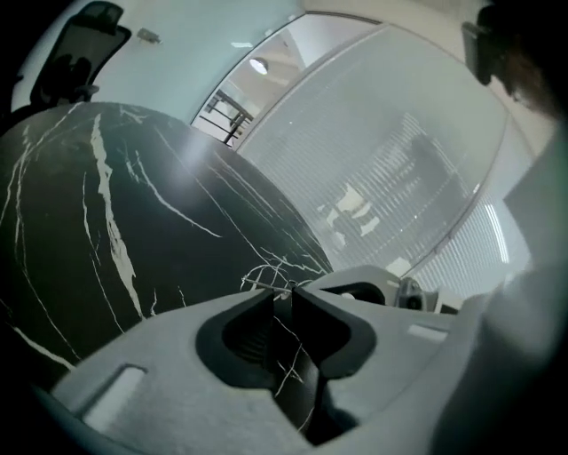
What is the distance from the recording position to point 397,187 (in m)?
0.462

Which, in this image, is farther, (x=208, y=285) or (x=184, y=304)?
(x=208, y=285)

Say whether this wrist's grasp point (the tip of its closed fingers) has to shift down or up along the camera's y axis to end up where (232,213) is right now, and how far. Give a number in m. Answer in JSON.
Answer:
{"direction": "up", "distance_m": 0.075}

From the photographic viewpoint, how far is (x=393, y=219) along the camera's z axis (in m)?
0.477

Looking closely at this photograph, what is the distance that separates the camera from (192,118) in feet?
3.481

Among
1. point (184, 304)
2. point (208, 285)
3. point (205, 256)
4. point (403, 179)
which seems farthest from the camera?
point (403, 179)

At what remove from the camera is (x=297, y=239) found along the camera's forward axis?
0.371 metres

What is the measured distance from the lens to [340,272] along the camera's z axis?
0.141m

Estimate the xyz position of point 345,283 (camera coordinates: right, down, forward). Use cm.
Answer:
(6.7, 6.2, 13.2)

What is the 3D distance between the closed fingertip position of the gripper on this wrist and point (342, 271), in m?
0.066

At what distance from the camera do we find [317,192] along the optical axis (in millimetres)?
600

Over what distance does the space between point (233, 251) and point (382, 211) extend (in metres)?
0.589

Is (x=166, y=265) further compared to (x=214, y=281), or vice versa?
(x=214, y=281)

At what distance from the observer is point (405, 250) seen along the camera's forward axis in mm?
458

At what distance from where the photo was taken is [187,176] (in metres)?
0.200

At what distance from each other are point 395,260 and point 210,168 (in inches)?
29.30

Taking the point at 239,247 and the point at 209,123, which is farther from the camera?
the point at 209,123

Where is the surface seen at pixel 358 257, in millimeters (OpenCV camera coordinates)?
(333, 140, 541)

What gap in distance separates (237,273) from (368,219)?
0.563 m

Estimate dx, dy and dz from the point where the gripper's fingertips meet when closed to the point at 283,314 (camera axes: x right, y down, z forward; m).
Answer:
(-0.008, 0.065, 0.051)

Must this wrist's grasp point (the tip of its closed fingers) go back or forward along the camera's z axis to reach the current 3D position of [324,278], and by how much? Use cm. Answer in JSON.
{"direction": "forward", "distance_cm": 3.1}

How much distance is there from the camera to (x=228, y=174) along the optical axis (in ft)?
1.073

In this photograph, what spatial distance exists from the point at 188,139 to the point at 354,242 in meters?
0.701

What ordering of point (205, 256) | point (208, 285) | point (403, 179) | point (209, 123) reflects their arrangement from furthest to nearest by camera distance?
1. point (209, 123)
2. point (403, 179)
3. point (205, 256)
4. point (208, 285)

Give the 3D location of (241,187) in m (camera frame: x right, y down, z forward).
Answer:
(-0.109, -0.098, 0.332)

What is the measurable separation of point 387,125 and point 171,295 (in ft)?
2.824

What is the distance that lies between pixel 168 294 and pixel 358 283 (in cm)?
18.3
